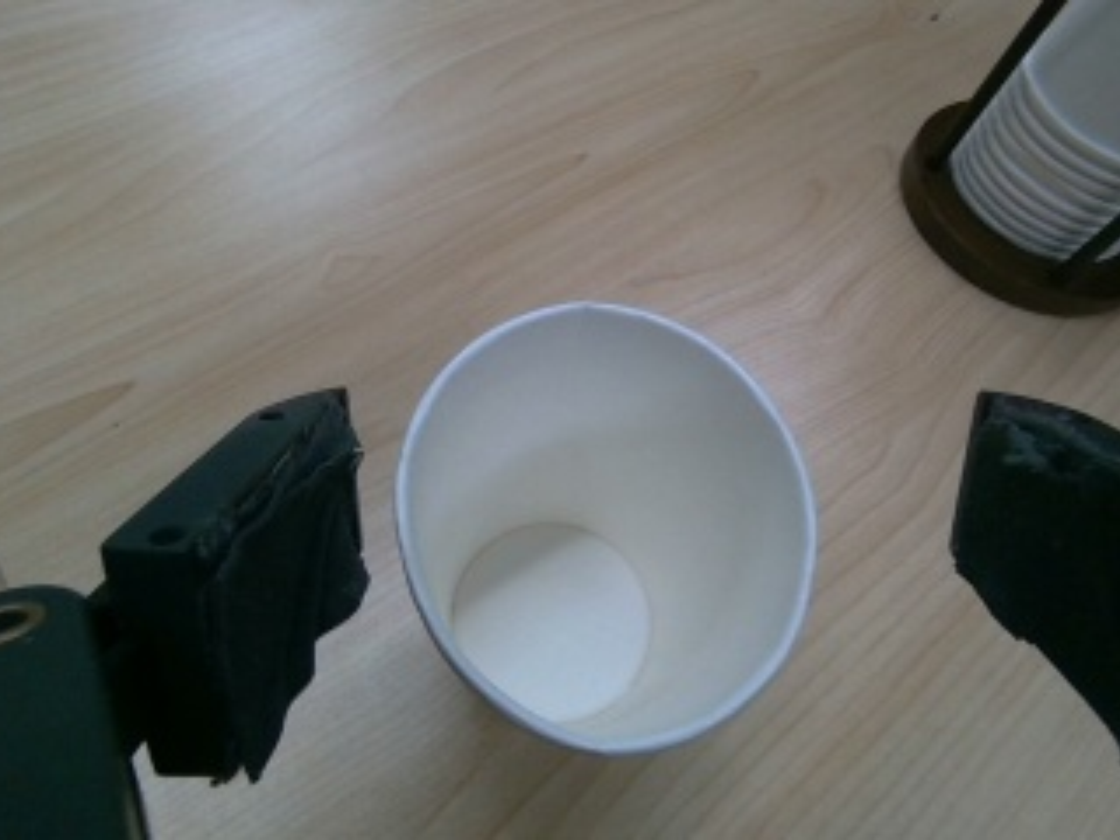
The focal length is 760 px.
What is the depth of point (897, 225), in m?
0.295
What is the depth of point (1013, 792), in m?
0.199
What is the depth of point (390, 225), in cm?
26.0
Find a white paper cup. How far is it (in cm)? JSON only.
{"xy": [603, 491], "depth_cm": 19.3}
